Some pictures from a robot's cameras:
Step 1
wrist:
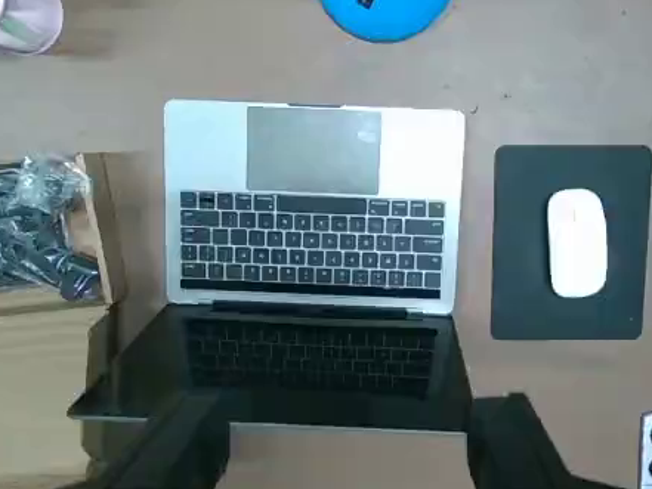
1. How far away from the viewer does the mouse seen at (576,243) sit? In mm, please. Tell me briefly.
Roughly 554 mm.
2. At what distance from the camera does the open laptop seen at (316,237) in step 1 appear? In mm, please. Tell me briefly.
Depth: 601 mm.
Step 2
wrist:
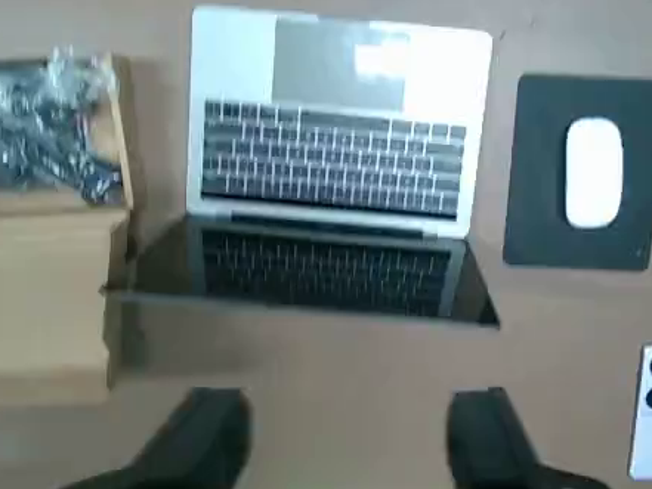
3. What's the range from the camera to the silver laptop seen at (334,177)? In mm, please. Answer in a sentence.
The silver laptop seen at (334,177) sits about 608 mm away.
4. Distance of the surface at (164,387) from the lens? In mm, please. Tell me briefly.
684 mm, roughly.
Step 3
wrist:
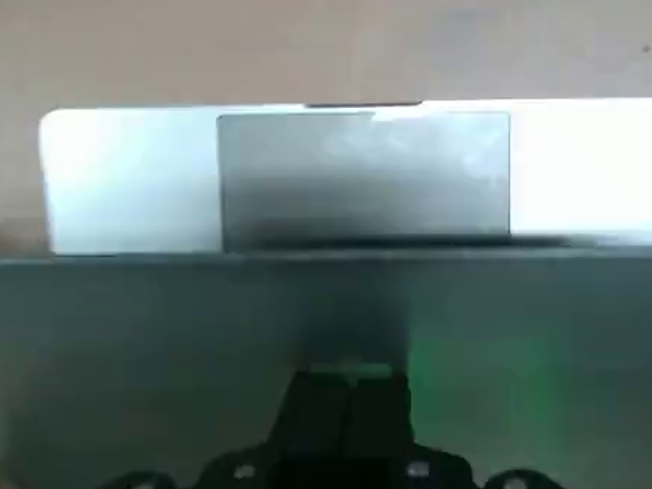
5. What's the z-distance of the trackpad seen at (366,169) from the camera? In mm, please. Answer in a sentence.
The depth is 266 mm.
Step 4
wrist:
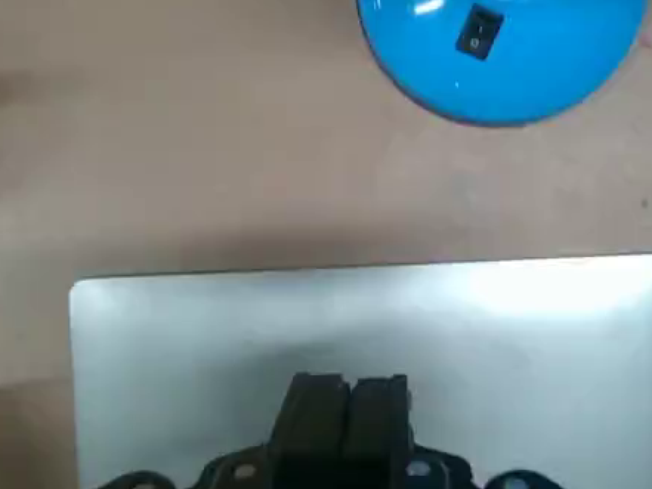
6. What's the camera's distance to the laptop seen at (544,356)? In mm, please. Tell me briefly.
Approximately 268 mm.
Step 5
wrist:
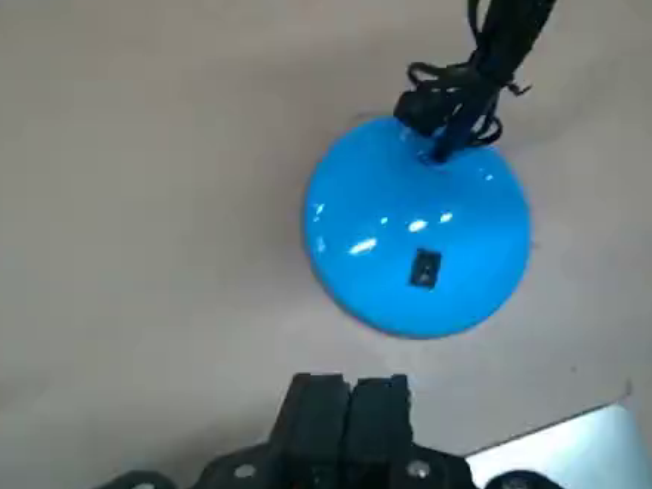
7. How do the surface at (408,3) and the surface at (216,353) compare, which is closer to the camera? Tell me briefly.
Should be the surface at (216,353).
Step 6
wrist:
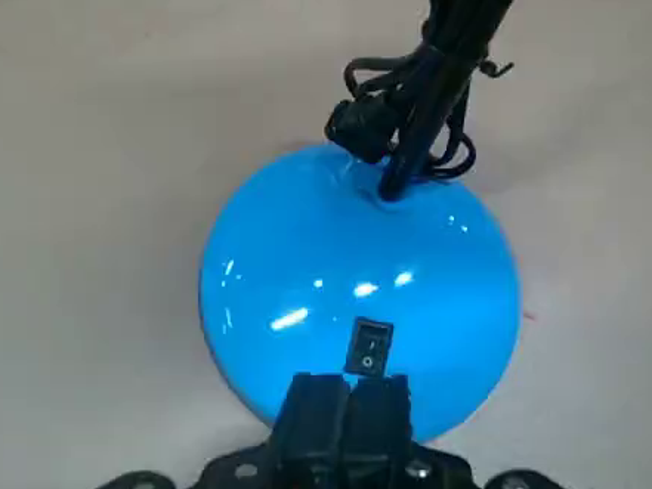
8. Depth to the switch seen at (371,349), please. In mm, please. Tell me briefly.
208 mm or so.
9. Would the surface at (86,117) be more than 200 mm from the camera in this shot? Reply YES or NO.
YES
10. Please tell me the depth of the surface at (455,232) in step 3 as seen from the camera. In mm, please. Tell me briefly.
About 265 mm from the camera.
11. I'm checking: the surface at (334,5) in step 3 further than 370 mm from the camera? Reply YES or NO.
NO
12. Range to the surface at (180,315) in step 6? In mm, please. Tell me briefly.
Close to 240 mm.
